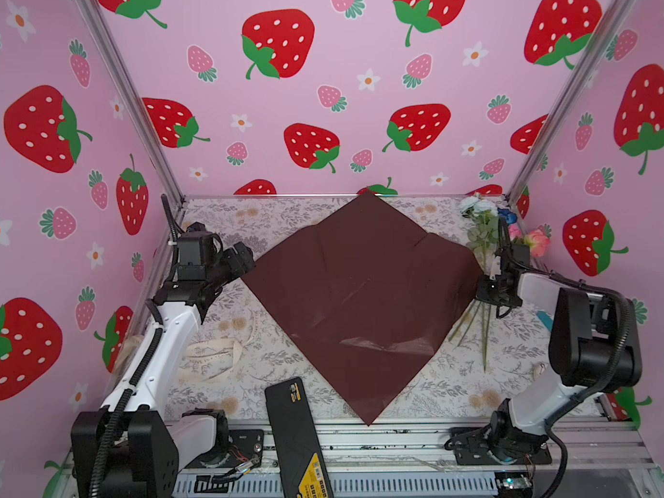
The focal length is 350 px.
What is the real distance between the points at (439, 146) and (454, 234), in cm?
29.0
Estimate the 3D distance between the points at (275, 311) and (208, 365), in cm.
21.4
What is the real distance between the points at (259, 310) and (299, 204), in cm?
41.9
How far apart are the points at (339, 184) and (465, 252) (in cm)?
48.2
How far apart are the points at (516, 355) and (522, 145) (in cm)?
65.2
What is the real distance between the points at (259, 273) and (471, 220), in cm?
72.0
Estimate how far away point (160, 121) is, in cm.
105.7
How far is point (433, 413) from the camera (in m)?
0.801
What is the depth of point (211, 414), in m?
0.661
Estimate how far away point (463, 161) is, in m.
1.171
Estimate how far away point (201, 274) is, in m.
0.630
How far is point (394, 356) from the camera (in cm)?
88.3
